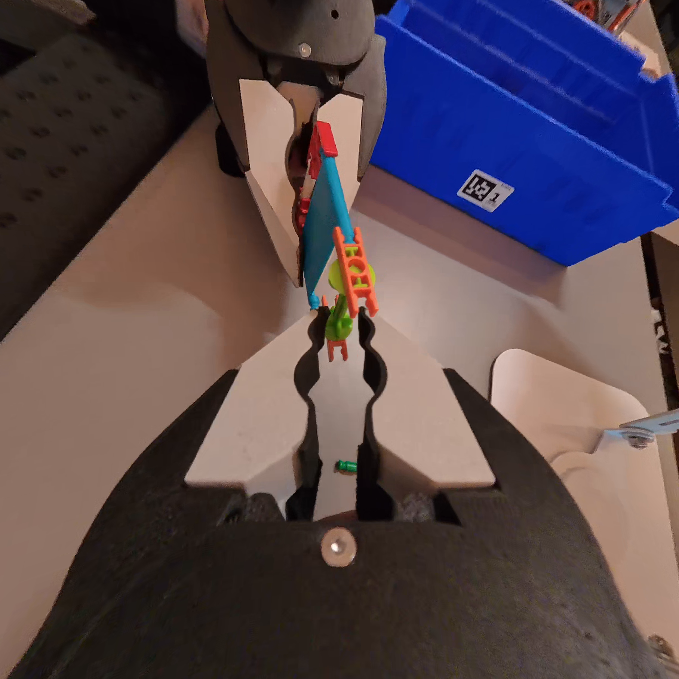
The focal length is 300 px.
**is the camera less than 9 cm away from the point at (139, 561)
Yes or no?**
yes

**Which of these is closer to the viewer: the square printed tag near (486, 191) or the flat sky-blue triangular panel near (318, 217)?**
the flat sky-blue triangular panel

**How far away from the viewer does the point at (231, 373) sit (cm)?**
about 9.3 cm

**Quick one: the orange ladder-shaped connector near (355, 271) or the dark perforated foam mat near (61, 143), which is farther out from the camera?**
the dark perforated foam mat

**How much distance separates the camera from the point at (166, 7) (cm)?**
about 22.3 cm

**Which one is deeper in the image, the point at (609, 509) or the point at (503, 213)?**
the point at (503, 213)

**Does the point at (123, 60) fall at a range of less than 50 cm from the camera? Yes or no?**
yes

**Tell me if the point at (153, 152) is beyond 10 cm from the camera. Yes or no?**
yes

